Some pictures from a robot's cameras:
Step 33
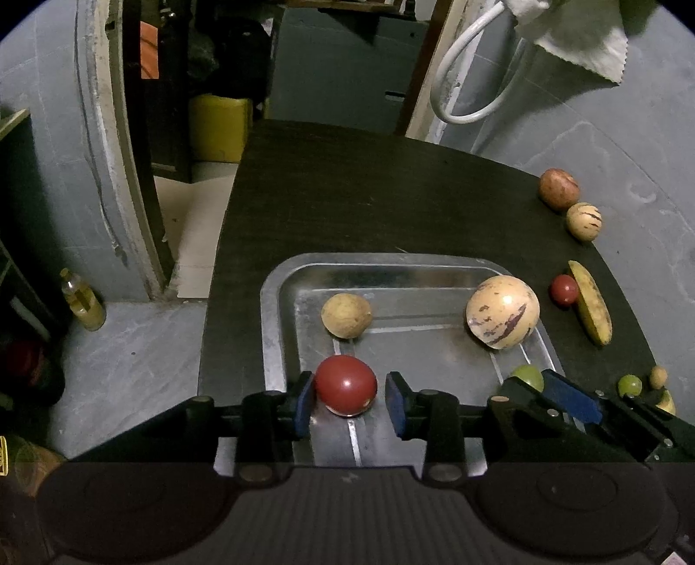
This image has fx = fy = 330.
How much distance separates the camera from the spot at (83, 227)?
648 millimeters.
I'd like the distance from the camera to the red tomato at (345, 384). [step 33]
149 millimeters.
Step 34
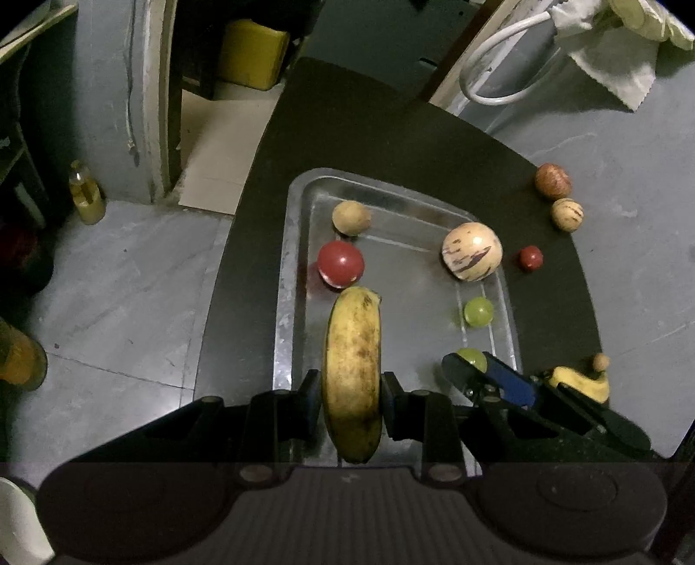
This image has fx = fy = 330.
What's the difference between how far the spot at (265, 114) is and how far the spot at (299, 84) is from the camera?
995 millimeters.
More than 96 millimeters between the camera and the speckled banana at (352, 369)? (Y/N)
Y.
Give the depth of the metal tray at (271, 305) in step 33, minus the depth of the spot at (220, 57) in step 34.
-892 millimeters.
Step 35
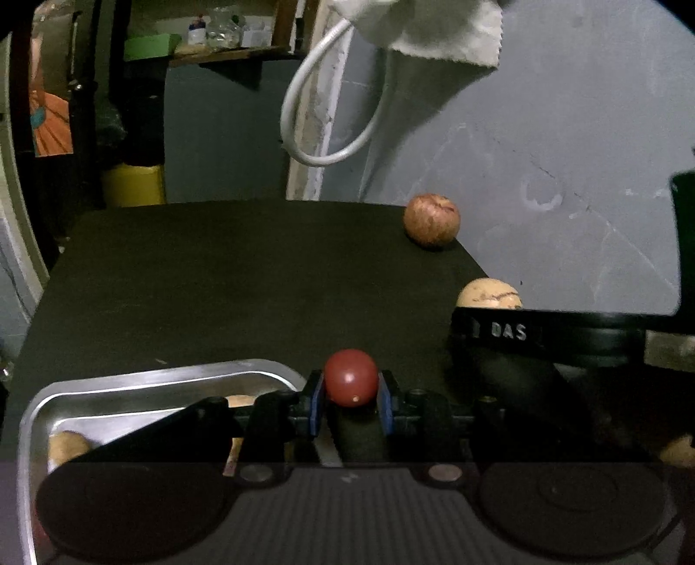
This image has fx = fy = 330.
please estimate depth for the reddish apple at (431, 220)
335 millimeters.
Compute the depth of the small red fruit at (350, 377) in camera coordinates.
150 millimeters.
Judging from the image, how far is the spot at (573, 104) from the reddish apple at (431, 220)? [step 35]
205 millimeters.
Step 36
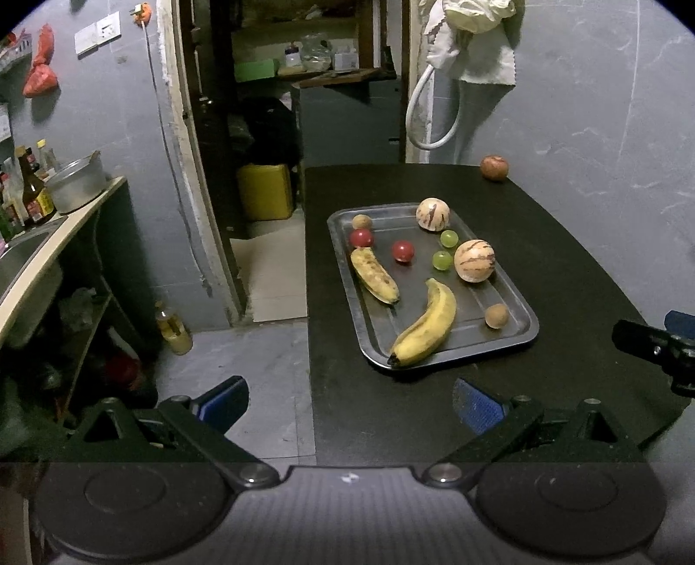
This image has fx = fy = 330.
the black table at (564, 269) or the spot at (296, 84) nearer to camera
The black table at (564, 269).
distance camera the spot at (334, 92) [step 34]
330 millimeters.
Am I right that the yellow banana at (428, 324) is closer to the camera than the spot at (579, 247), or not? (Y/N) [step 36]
Y.
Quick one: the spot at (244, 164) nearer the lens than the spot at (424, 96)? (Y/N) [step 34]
N.
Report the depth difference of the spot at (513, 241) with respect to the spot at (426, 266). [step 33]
78 millimeters.
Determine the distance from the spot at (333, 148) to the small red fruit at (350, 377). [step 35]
570 millimeters.
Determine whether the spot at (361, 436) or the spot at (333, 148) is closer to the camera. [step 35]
The spot at (361, 436).
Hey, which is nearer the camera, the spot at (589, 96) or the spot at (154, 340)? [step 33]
The spot at (589, 96).
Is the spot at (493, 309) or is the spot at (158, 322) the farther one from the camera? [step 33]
The spot at (158, 322).
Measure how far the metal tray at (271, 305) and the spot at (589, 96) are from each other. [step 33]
559 millimeters.
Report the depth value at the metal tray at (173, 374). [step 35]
173 millimeters.
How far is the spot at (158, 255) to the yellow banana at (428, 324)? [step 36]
1084 millimeters.
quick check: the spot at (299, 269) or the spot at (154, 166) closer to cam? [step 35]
The spot at (299, 269).
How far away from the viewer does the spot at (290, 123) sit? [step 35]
425 millimeters.
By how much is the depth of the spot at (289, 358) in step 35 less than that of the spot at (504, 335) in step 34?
39 millimeters.
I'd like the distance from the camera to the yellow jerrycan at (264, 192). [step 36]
1789 millimeters.
